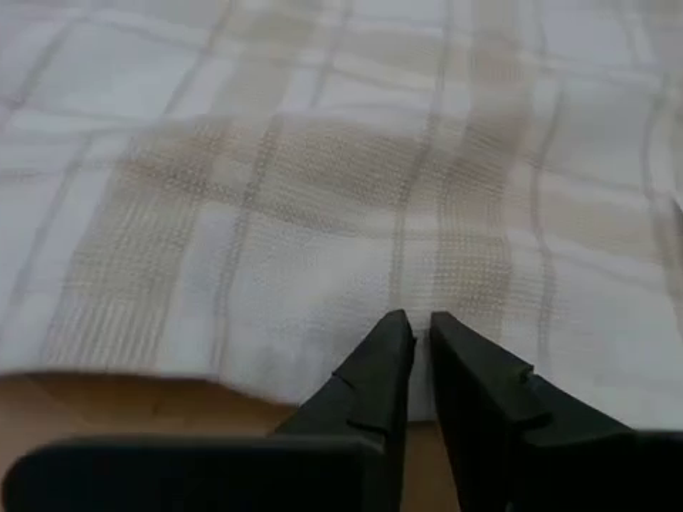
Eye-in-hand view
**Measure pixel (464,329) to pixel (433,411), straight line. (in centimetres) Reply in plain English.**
I get 1.9 centimeters.

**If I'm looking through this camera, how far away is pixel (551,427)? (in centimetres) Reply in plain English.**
5.6 centimeters or so.

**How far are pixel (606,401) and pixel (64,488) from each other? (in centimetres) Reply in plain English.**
10.7 centimeters

